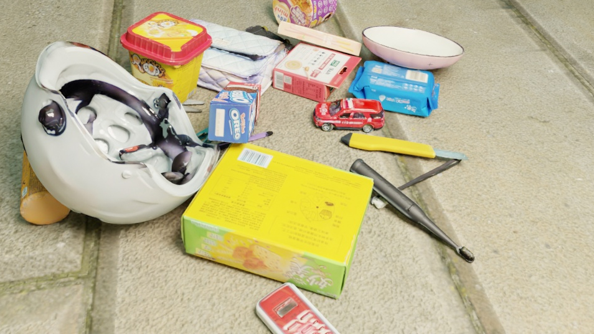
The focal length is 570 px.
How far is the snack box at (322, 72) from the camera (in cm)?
103.6
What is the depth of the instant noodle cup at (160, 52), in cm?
92.3
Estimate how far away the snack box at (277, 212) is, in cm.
74.6
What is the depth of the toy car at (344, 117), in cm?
95.3
